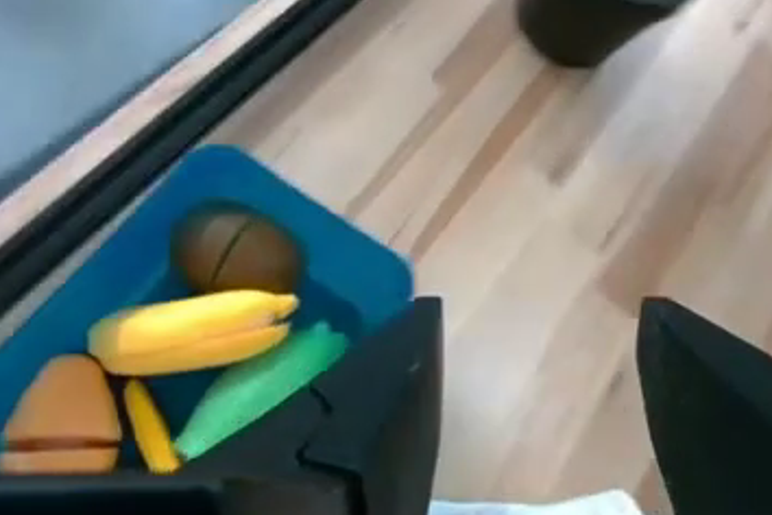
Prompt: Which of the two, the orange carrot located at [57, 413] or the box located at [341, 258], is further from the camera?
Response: The box is the more distant one.

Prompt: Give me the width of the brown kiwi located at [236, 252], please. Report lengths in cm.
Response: About 4 cm across.

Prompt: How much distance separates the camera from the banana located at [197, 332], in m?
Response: I'd estimate 0.32 m.

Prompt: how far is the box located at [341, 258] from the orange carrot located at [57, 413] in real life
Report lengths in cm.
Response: That's roughly 14 cm.

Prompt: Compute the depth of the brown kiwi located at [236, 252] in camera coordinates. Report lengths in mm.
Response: 340 mm from the camera.

